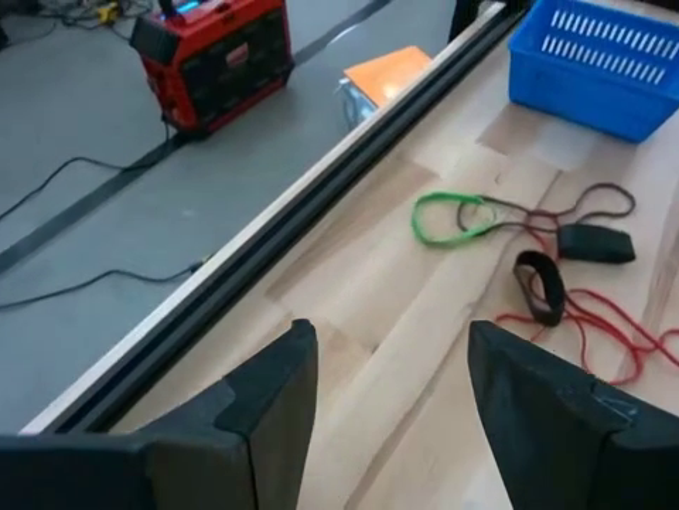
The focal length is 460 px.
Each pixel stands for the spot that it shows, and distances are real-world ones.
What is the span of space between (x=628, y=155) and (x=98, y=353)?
124.9cm

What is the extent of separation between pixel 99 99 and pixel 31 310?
3.040ft

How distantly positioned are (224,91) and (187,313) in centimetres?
144.4

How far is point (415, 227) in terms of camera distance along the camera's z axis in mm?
350

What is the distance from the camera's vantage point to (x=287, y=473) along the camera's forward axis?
0.08 m

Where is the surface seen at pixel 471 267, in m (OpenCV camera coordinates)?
(0.096, 0.009, 0.331)

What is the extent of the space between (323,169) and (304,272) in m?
0.09

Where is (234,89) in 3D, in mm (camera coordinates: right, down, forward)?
(-366, -574, 1611)

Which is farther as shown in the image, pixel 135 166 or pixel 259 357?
pixel 135 166

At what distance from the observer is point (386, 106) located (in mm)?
418

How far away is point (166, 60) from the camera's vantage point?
1.37 meters

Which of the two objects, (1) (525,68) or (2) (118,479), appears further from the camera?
(1) (525,68)

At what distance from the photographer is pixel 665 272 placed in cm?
32.2

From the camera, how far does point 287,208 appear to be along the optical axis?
346 mm

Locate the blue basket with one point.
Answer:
[610, 70]

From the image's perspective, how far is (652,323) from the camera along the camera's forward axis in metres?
0.30

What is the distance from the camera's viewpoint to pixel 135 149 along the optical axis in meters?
1.65

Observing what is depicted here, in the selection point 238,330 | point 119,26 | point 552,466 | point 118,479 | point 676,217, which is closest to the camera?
point 118,479
